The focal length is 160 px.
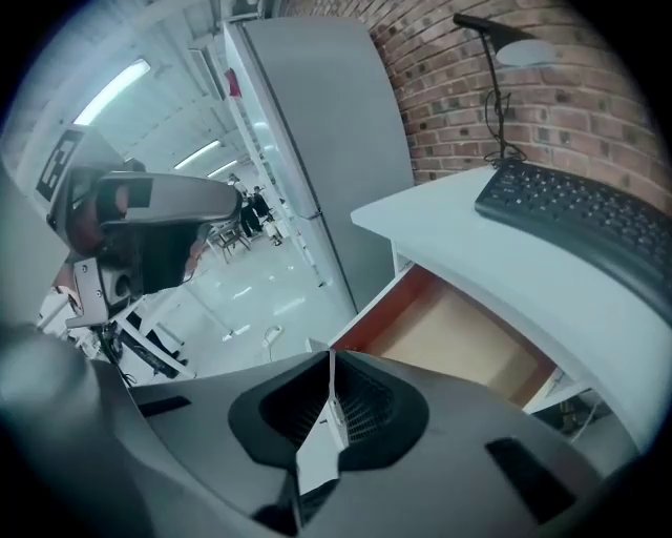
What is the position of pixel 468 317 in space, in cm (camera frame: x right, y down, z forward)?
(25.7, 8.9, 24.3)

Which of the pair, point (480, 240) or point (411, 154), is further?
point (411, 154)

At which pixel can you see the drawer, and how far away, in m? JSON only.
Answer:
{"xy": [462, 336], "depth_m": 0.233}

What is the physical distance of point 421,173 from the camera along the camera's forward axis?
62.8 cm

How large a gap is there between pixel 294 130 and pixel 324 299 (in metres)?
1.195

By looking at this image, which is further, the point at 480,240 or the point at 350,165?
the point at 350,165

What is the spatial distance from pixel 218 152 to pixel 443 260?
5.059m

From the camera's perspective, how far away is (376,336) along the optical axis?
1.087 ft

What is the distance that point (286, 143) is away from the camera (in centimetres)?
39.5

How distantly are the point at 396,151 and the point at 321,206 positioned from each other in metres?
0.398

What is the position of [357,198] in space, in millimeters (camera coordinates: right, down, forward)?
(87, -282, 569)

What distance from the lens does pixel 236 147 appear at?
3.016m

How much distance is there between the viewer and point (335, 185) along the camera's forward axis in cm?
51.7

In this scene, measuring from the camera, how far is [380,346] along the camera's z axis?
0.317 m

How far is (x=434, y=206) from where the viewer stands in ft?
0.577

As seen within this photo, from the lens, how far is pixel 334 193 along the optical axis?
0.529 meters

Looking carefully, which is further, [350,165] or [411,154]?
[411,154]

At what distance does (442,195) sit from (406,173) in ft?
1.779
